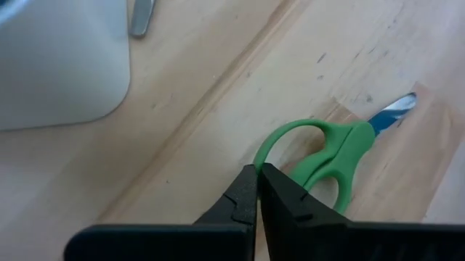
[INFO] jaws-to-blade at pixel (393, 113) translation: Right: 86 millimeters; up: 18 millimeters; forward: 41 millimeters
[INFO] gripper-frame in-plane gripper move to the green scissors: Right: 51 millimeters; up: 10 millimeters
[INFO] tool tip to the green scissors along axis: 19 millimeters
